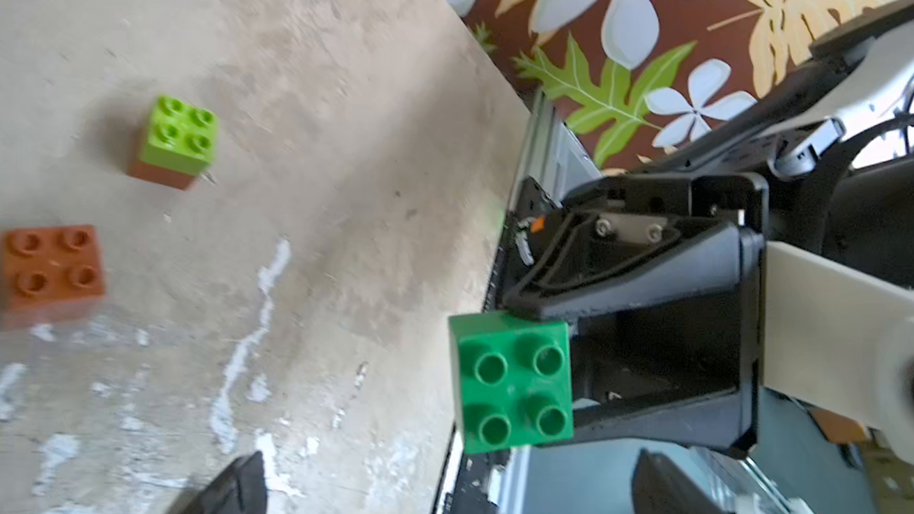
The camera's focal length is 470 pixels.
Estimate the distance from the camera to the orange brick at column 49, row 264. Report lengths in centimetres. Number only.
19.7
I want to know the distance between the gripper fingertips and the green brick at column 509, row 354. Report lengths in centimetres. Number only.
4.0
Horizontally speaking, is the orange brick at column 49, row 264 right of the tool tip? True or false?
false
